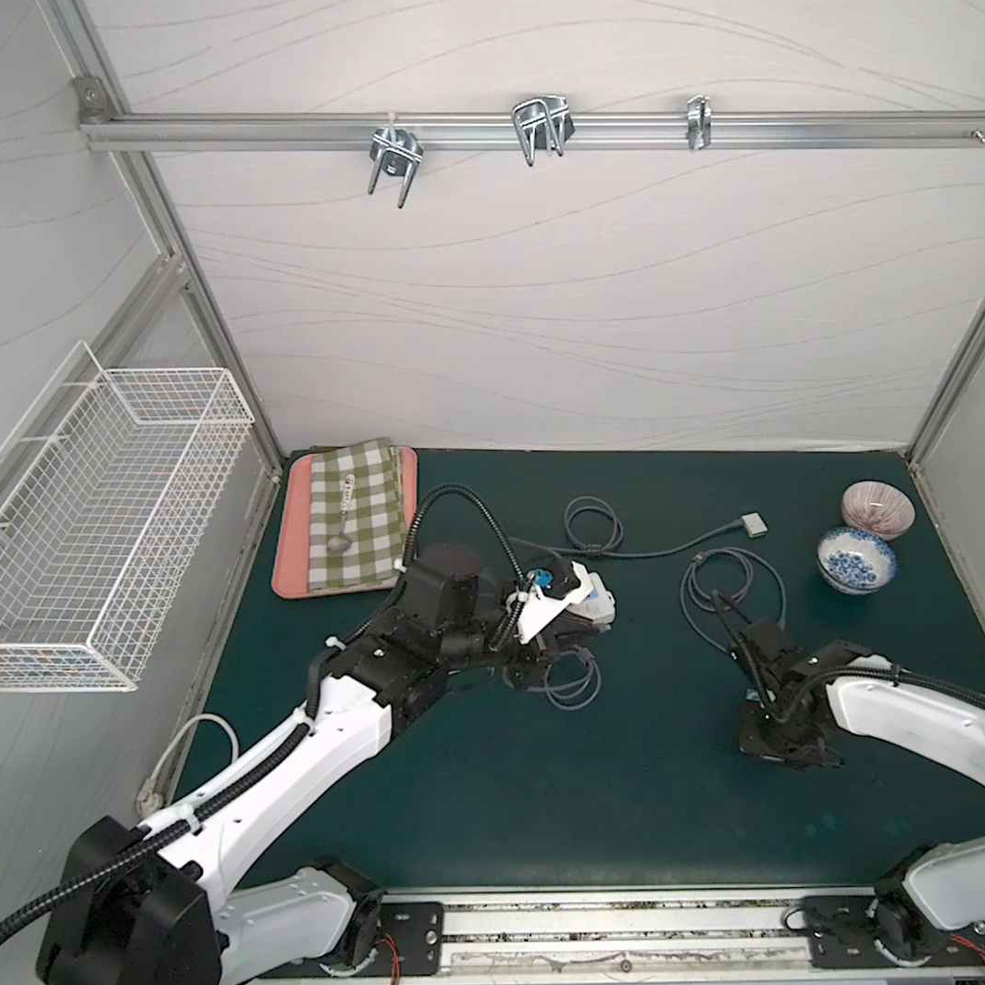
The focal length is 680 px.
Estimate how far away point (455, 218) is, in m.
0.912
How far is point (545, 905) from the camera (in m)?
0.785
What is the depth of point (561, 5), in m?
0.745
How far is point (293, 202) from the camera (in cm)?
89.5
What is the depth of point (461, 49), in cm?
77.0
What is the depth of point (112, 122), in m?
0.789
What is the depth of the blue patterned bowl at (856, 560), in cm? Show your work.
True size ≈ 11.6 cm
Edge pixels: (828, 532), (883, 587)
Size in pixels = √((883 - 828)² + (587 - 532)²) = 78 px
Depth = focal length · true size / size in pixels = 680 · 11.6 / 78 = 101.1 cm
